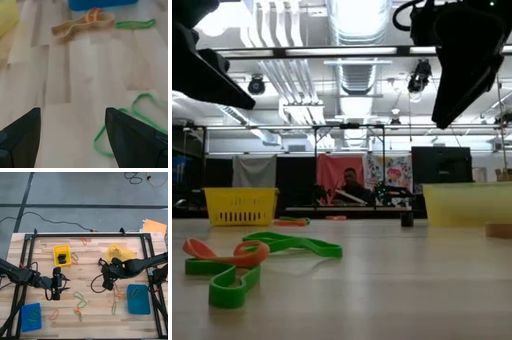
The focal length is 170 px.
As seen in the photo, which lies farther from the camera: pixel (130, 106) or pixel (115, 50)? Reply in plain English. Looks like pixel (115, 50).
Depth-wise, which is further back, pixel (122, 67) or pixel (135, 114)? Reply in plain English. Pixel (122, 67), I'd say.
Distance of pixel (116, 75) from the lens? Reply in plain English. About 12.1 inches.
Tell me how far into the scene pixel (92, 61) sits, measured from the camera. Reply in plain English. 13.1 inches or so.
